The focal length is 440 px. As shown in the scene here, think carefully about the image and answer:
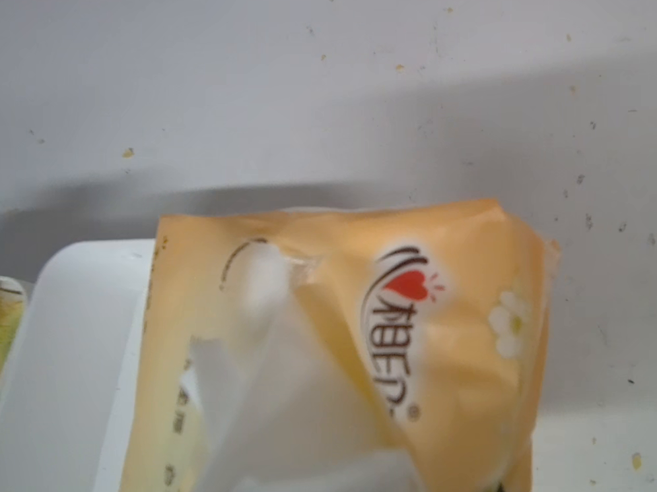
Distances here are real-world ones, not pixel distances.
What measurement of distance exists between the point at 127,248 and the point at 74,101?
0.599 feet

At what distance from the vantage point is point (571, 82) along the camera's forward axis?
0.246m

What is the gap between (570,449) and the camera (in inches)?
7.50

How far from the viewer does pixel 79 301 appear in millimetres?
258

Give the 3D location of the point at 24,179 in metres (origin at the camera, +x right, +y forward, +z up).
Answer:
(-0.201, 0.370, 0.043)

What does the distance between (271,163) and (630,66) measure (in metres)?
0.232

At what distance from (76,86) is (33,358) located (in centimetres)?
22.0

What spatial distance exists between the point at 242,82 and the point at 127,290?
0.148 meters

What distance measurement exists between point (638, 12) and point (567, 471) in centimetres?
26.1

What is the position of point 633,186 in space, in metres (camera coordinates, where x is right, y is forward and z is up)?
(0.168, 0.214, 0.031)

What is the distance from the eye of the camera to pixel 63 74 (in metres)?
0.394

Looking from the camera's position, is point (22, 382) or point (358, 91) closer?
point (22, 382)

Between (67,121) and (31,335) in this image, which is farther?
(67,121)

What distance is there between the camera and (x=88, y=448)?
0.270m

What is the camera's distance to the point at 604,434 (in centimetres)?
18.7

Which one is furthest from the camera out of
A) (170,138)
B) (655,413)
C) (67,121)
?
(67,121)

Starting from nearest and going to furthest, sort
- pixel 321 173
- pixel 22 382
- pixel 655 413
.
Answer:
pixel 655 413, pixel 22 382, pixel 321 173

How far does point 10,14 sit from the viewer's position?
43.9cm

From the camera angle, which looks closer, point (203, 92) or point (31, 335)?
point (31, 335)

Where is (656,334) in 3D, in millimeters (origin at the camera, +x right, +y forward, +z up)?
(162, 190, -42)

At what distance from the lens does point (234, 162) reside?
313mm

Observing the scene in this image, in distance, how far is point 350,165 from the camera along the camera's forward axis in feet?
0.925

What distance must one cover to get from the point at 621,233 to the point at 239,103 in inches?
10.16
